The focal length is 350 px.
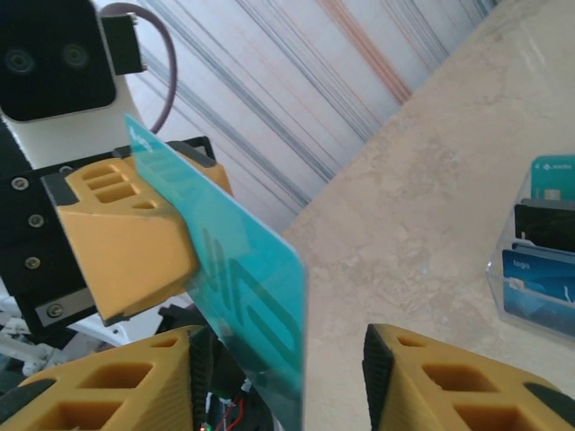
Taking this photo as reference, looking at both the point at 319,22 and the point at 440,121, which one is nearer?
the point at 440,121

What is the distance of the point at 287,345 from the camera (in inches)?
2.47

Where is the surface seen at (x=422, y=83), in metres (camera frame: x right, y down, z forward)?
(0.282, -0.268, 0.723)

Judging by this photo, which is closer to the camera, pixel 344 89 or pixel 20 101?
pixel 20 101

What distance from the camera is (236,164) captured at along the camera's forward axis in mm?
710

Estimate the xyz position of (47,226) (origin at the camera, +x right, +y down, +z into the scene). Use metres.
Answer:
(-0.095, 0.005, 0.140)

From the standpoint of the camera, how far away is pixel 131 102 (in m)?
0.16

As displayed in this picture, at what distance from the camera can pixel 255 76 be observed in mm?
655

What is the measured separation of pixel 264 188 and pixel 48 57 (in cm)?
61.0

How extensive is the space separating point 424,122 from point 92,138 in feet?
1.76

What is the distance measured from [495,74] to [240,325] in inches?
22.98

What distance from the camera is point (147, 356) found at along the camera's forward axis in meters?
0.07

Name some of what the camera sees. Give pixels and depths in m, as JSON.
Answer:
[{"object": "teal card", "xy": [243, 296], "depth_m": 0.073}, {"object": "blue card", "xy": [539, 280], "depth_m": 0.257}, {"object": "black card", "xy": [546, 224], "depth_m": 0.261}, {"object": "counter", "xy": [431, 206], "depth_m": 0.443}]

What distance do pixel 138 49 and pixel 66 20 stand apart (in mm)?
29

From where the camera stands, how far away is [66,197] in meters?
0.10

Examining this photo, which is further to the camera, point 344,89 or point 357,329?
point 344,89

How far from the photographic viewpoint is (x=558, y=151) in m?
0.36

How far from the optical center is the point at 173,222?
87mm
